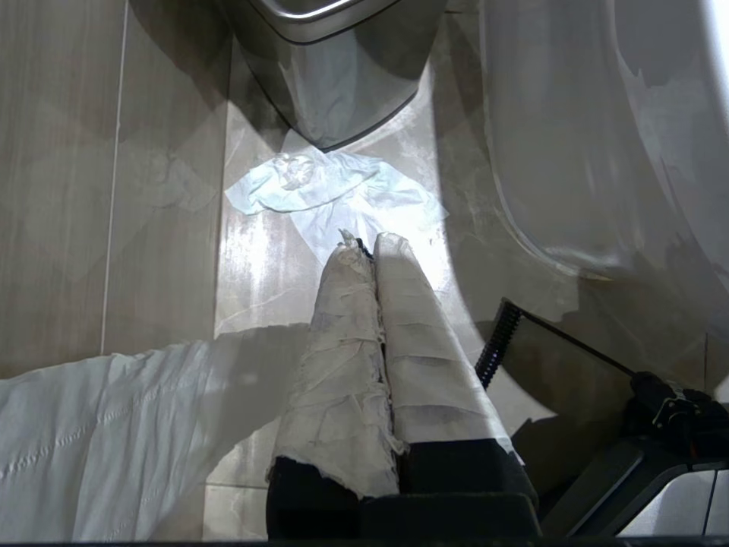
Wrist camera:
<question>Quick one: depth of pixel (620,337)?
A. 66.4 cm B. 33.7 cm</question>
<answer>A.</answer>
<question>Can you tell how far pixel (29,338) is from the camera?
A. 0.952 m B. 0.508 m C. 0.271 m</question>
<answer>C.</answer>
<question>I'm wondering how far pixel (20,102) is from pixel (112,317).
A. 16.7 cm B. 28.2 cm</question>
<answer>A.</answer>
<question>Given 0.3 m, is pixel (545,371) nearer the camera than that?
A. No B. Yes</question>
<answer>A.</answer>
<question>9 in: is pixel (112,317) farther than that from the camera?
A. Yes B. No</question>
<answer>A.</answer>
